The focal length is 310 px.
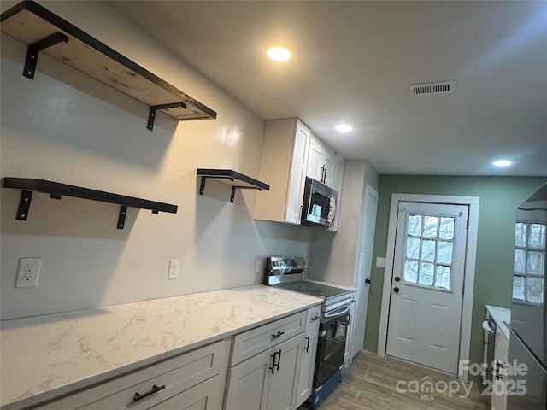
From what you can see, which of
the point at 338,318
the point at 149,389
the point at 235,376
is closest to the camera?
the point at 149,389

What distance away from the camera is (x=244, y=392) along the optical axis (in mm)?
1699

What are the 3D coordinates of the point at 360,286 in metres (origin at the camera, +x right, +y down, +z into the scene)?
(1.05, 0.99, 3.72)

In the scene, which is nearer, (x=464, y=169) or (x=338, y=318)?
(x=338, y=318)

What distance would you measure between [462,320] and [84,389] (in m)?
3.93

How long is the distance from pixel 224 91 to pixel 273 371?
1.93m

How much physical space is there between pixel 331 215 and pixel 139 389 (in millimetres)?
2433

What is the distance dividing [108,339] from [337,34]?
1.66 m

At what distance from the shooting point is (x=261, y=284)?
108 inches

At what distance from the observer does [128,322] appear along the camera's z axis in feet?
4.58

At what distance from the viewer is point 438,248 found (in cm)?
383

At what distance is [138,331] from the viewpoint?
4.30ft

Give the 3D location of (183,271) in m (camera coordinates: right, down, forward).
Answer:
(-0.58, 0.43, 1.99)

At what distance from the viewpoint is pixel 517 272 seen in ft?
5.86

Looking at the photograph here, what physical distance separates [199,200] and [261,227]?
83 cm

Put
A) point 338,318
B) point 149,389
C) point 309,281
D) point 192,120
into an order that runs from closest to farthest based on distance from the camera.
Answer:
point 149,389
point 192,120
point 338,318
point 309,281

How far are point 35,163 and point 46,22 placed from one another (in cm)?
54

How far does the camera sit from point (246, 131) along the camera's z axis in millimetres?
2525

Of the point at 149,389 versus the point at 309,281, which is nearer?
the point at 149,389

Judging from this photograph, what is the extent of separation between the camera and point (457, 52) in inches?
58.5

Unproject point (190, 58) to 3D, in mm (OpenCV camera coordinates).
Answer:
(-500, -880, 1846)

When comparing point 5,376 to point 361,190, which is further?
point 361,190

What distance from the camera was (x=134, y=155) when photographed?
165 cm
